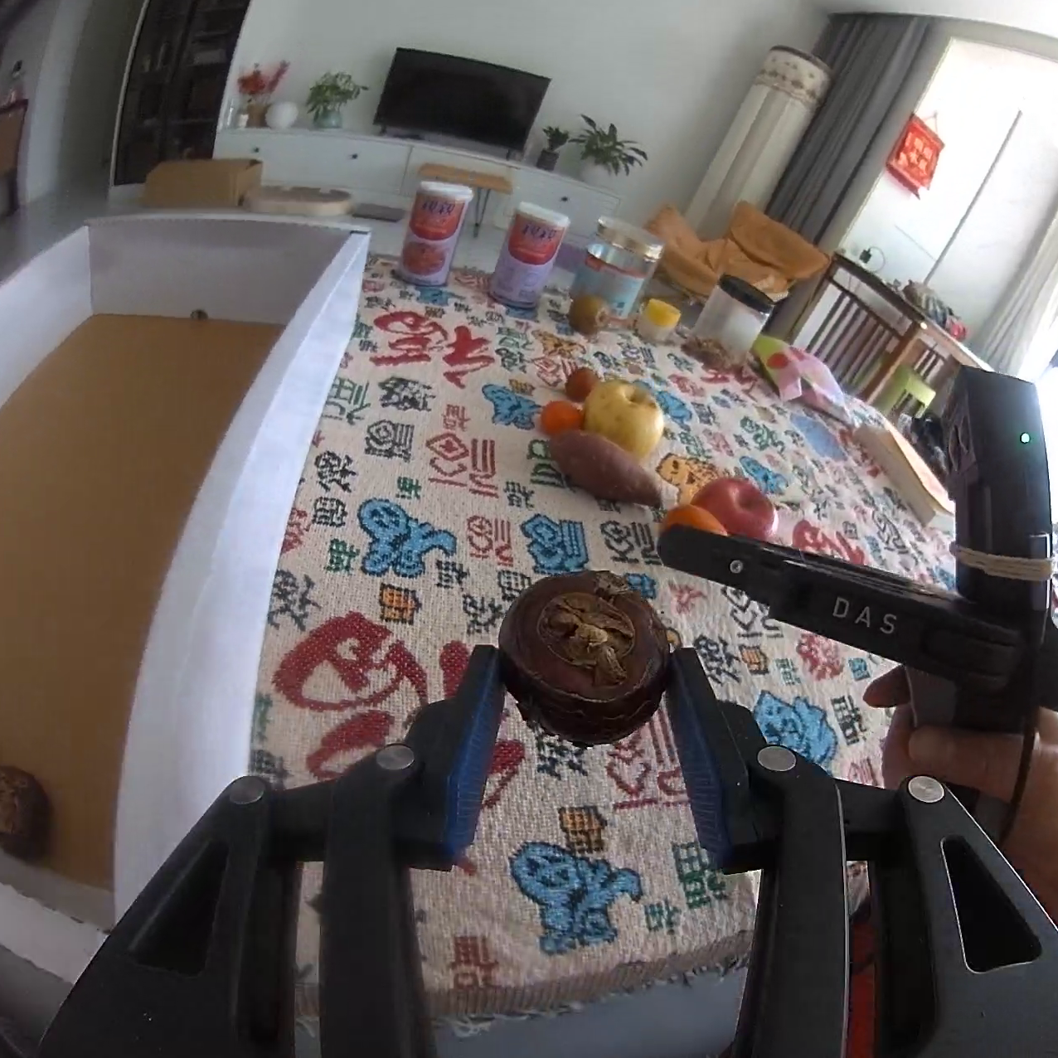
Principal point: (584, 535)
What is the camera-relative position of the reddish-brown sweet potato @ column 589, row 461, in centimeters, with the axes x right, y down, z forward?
0.6, -4.8, 35.8
